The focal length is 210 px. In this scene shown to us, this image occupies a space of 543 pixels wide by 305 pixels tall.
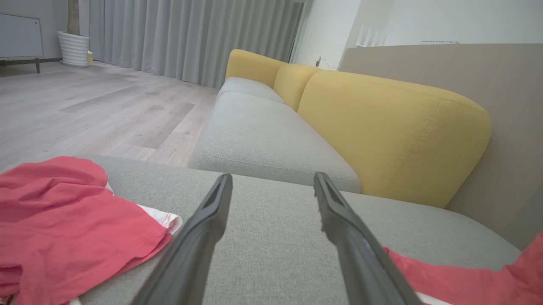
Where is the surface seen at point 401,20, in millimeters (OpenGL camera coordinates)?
(959, 1049, -1488)

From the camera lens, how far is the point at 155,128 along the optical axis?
142.5 cm

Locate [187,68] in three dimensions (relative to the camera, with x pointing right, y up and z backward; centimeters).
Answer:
(-134.2, 149.8, -328.1)

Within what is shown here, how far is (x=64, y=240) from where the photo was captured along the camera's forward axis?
0.195 meters

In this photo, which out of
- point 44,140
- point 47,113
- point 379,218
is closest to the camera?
point 379,218

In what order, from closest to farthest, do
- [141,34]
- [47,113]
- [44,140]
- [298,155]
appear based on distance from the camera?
[298,155]
[44,140]
[47,113]
[141,34]

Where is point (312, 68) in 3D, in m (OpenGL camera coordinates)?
(0.333, 0.764, -1.691)

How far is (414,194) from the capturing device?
2.177 feet

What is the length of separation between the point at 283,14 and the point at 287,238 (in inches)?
148.57

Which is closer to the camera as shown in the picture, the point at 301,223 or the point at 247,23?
the point at 301,223

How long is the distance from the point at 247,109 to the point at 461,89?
88.6cm

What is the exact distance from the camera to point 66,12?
2.280m

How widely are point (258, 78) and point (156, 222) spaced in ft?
8.896

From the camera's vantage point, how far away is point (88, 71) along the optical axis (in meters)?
2.353

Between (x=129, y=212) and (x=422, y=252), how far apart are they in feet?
1.456

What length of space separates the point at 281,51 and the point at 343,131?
3013mm

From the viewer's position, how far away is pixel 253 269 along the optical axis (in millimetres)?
237

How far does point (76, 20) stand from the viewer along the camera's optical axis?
2303 millimetres

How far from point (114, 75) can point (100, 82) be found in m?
0.577

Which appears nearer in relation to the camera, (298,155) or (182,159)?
(298,155)

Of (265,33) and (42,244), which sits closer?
(42,244)

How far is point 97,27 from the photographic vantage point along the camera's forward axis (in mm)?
2852

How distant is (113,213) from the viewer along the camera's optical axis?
240 millimetres
